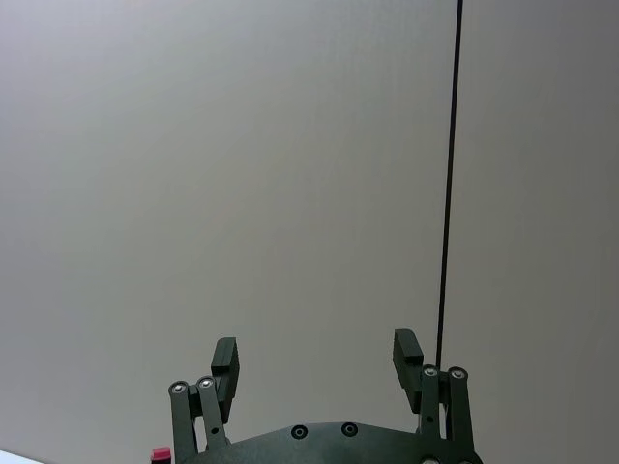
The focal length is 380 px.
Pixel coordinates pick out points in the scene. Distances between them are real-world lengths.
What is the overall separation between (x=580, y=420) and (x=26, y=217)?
0.64 m

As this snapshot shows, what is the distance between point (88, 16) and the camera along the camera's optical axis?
0.47 meters

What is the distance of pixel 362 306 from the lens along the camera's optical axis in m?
0.36

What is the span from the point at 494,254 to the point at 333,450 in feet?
0.90

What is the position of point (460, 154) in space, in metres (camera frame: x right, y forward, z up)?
(0.134, 0.332, 0.068)

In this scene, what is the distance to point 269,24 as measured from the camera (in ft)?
1.27

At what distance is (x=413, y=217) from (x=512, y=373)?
156mm

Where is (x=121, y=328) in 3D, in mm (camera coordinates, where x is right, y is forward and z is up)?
(-222, 450, -114)

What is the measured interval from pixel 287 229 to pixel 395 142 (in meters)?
0.13

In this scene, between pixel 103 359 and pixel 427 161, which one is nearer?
pixel 427 161

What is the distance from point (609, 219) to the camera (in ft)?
0.98

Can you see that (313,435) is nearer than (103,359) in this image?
Yes

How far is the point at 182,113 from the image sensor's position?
1.384 ft

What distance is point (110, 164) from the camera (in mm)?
455

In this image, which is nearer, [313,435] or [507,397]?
[313,435]

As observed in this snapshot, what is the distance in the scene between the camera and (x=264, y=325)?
0.39m

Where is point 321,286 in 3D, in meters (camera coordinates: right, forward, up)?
(0.013, 0.372, -0.053)

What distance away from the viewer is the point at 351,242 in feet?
1.19

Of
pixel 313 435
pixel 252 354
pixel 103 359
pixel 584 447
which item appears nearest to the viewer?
pixel 313 435

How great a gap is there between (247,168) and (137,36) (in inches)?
8.55

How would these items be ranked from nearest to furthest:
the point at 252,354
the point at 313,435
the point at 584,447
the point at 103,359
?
the point at 313,435 → the point at 584,447 → the point at 252,354 → the point at 103,359

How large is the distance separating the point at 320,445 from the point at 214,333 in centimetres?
33.3

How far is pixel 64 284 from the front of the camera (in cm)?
47.6
